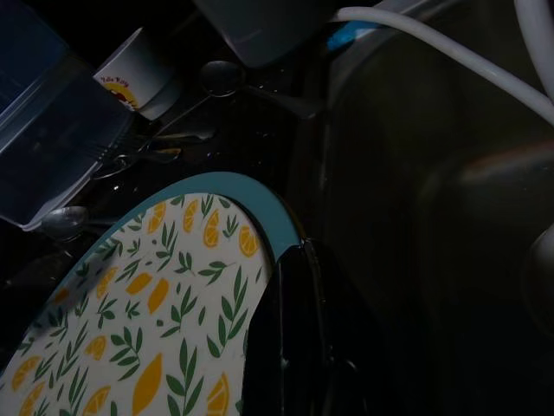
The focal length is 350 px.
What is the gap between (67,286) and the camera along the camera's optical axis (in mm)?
228

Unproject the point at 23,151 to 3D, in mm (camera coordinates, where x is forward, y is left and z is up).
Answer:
(389, 291, 52)

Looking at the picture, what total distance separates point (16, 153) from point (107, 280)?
0.279 m

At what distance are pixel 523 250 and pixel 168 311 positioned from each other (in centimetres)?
29.8

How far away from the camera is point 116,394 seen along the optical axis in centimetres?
14.6

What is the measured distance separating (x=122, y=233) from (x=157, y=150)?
14.9 centimetres

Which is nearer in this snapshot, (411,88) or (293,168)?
(293,168)

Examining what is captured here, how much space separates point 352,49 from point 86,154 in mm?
333

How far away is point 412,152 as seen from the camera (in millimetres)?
334

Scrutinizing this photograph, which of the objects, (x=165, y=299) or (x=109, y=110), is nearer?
(x=165, y=299)

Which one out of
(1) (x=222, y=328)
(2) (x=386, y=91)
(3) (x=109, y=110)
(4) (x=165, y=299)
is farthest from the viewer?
(3) (x=109, y=110)

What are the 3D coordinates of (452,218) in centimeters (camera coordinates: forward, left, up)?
(34.2, -16.5, -2.0)

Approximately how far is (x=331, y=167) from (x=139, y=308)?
14.9 cm

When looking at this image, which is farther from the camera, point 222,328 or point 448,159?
point 448,159

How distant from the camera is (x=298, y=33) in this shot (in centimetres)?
30.7

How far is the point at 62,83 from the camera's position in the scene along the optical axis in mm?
397

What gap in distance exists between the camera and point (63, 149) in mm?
421

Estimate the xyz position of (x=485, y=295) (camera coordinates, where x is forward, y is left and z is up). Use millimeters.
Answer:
(297, -171, -82)

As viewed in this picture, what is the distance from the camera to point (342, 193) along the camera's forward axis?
249 mm

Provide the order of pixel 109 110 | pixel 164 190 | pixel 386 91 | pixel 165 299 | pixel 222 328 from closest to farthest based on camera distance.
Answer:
1. pixel 222 328
2. pixel 165 299
3. pixel 164 190
4. pixel 386 91
5. pixel 109 110

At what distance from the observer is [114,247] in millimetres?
222

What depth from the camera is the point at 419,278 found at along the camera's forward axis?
0.303m
